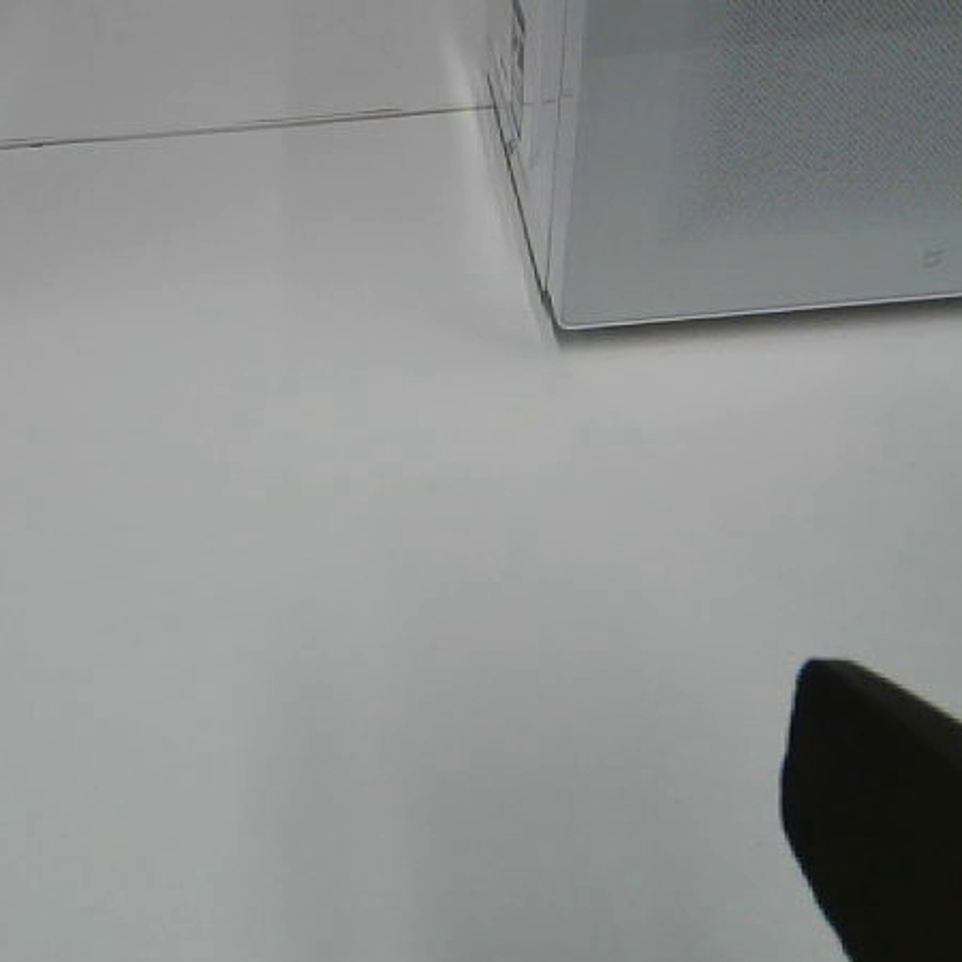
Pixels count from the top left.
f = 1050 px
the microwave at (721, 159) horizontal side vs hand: right
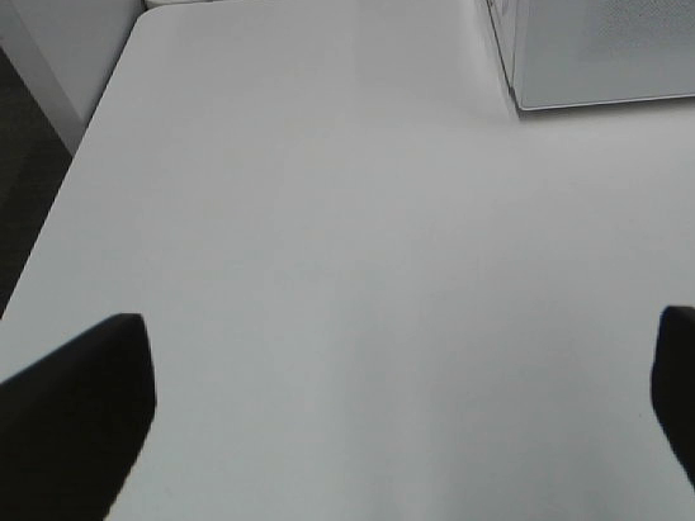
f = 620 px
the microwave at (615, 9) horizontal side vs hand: right
